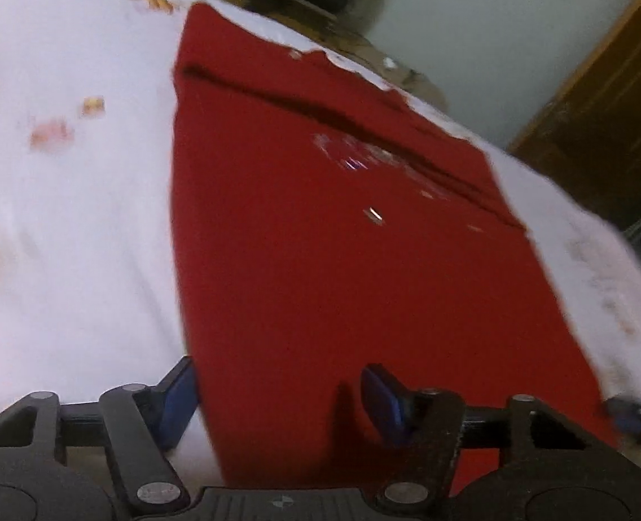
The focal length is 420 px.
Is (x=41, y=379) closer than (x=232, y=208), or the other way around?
(x=41, y=379)

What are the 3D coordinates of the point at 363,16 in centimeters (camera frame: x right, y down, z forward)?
(13.4, -69.5, 106.1)

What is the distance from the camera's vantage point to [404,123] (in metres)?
0.427

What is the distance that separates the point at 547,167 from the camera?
1612mm

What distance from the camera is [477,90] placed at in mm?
1461

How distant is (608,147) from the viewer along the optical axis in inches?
61.16

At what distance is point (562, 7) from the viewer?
3.938ft

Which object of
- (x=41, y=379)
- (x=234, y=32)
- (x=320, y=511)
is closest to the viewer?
(x=320, y=511)

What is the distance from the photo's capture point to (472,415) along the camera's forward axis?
9.2 cm

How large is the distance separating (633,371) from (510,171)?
0.359 meters

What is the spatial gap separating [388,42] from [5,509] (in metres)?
1.484

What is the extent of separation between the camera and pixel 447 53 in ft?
4.388

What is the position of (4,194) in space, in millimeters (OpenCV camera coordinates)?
(-109, -24, 116)

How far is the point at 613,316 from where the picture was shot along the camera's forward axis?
1.610 ft

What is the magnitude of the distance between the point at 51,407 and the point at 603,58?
6.043 ft

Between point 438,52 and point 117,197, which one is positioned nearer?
point 117,197

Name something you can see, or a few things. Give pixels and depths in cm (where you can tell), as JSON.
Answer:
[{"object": "white printed bedsheet", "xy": [0, 161], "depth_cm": 12.3}, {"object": "flat red cotton garment", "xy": [339, 247]}]

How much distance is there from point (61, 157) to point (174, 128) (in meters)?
0.068
